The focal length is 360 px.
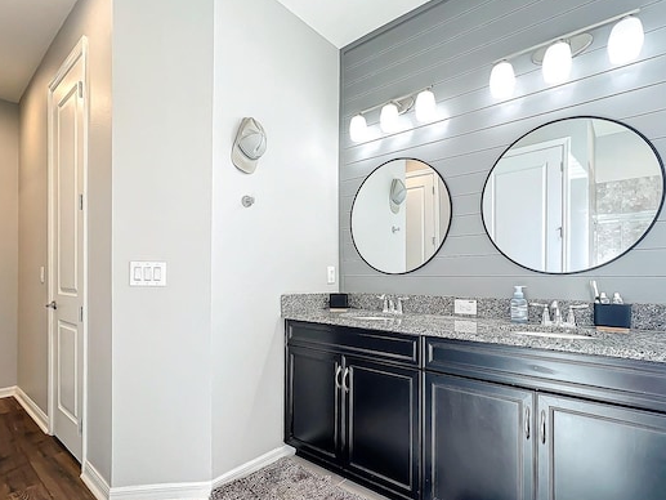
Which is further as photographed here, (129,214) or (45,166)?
(45,166)

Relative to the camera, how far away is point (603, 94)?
67.8 inches

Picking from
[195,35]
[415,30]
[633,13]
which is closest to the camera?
[633,13]

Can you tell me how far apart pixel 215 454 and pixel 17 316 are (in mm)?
2885

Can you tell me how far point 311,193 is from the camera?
8.36 ft

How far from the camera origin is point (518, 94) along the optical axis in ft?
6.49

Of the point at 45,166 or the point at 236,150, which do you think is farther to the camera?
the point at 45,166

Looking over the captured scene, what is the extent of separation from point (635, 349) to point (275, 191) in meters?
1.89

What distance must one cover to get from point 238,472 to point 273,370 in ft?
1.86

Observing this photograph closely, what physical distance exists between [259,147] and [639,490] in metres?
2.15

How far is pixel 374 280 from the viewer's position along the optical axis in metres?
2.53

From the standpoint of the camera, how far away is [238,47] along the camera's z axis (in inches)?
84.3

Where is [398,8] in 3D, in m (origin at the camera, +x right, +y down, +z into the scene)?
(0.43, -1.55, 2.45)

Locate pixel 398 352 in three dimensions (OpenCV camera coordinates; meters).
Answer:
(0.32, 0.49, 1.71)

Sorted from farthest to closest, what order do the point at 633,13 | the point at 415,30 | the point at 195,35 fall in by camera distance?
1. the point at 415,30
2. the point at 195,35
3. the point at 633,13

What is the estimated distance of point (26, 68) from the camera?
3129 millimetres

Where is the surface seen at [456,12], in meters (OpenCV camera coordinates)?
(0.75, -1.43, 2.28)

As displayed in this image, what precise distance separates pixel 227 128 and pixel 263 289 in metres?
0.91

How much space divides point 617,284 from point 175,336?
2137mm

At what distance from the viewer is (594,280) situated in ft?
5.50

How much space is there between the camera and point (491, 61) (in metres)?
2.11

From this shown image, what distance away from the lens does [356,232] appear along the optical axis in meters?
2.66

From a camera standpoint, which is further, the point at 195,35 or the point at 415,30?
the point at 415,30
